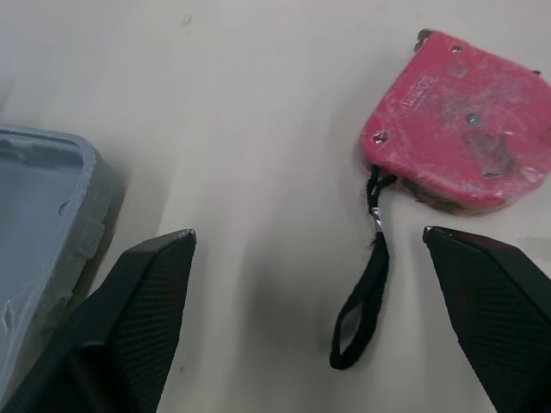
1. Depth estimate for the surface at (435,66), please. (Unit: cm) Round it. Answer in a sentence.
The surface at (435,66) sits about 12 cm away.
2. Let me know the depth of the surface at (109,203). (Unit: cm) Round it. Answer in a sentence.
Its depth is about 13 cm.
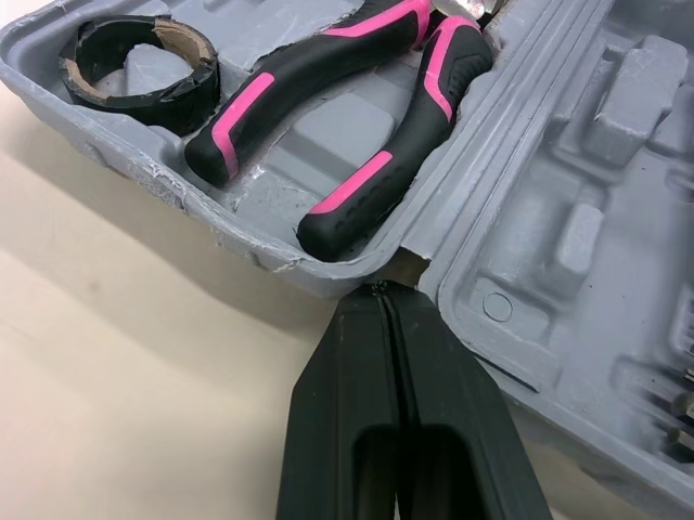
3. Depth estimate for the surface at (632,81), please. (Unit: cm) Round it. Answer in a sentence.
The surface at (632,81) sits about 13 cm away.
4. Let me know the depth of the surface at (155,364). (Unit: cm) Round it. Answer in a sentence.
Its depth is about 10 cm.
